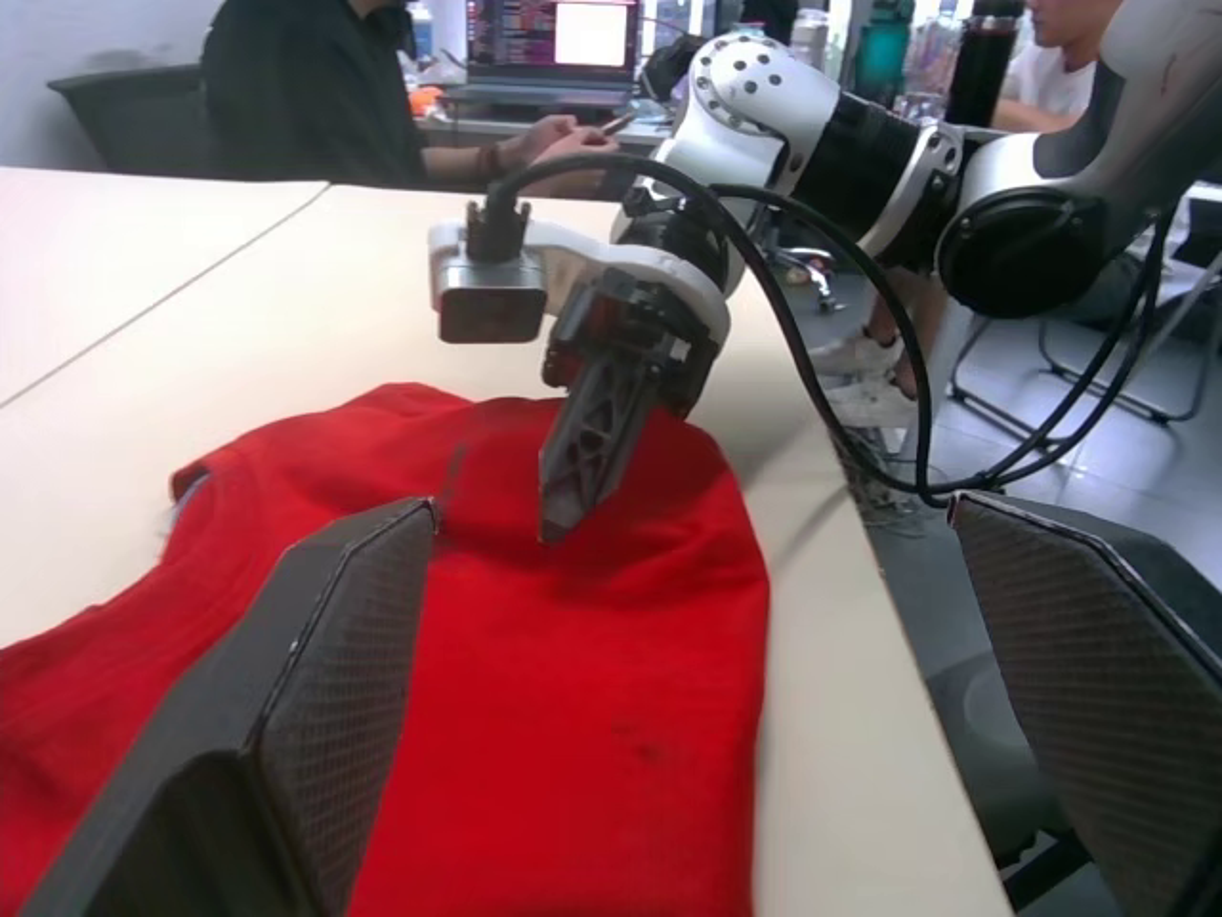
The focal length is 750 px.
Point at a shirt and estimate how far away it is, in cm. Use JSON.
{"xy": [302, 77], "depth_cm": 92.7}
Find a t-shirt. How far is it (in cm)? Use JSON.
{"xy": [575, 768], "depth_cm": 19.0}
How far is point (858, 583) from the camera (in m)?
0.260
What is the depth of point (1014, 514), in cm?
8.8
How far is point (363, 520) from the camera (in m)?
0.086
